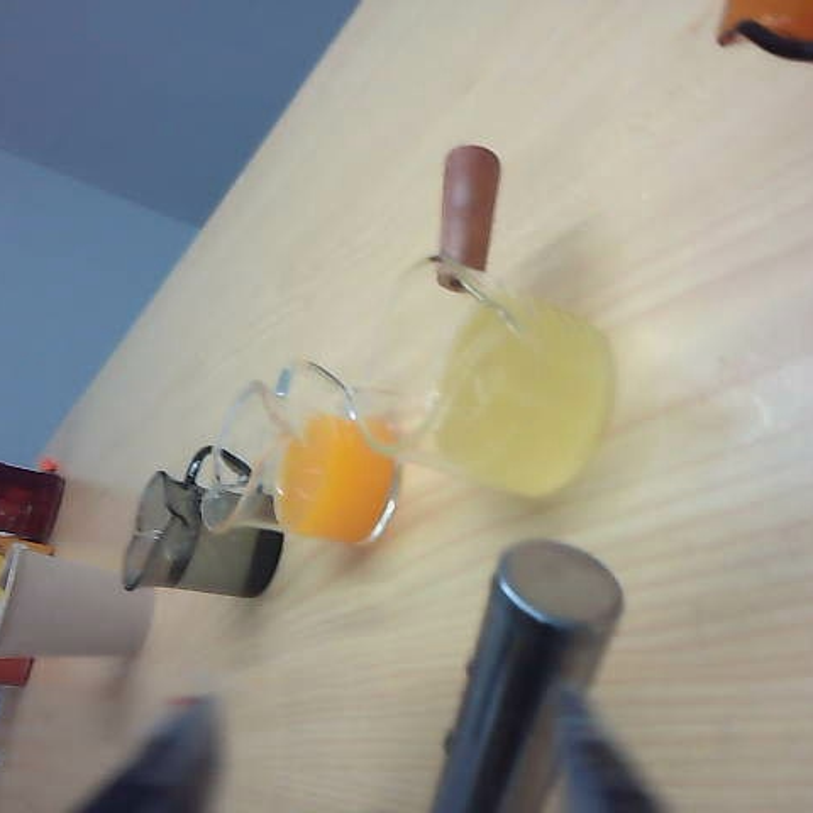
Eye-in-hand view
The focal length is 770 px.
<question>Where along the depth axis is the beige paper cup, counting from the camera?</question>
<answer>51 centimetres.</answer>
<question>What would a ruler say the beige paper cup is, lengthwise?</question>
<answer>9 centimetres.</answer>
